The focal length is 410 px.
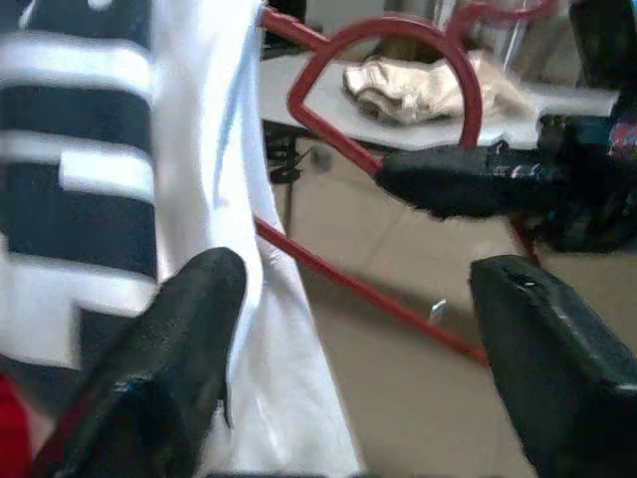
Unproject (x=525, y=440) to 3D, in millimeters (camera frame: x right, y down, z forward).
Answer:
(38, 38, 75)

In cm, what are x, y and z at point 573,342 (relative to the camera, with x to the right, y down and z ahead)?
(4.1, 1.7, 6.5)

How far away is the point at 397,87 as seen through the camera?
739 mm

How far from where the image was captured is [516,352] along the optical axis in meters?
0.08

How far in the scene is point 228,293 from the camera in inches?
3.53

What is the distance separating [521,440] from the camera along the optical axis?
7.6cm

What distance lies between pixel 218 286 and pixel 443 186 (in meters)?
0.12

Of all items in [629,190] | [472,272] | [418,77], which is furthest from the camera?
[418,77]

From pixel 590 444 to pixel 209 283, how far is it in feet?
0.24

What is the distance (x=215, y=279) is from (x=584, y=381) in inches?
2.72

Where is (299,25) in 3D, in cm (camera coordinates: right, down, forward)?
(-1.0, -9.8, 18.2)

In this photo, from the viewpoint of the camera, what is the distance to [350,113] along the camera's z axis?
770 mm

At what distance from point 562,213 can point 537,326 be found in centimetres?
12.0

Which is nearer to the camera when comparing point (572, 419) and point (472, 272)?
point (572, 419)

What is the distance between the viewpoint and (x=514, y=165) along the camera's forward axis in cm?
17.0

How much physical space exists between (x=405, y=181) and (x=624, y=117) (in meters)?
0.09

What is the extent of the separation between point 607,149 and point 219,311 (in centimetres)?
15.7

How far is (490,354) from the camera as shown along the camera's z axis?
8.9 cm

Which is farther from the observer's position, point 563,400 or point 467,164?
point 467,164

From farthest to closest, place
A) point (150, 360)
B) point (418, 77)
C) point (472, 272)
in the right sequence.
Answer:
point (418, 77) → point (472, 272) → point (150, 360)

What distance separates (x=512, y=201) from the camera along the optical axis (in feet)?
0.57

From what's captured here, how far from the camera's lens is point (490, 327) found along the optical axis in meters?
0.09
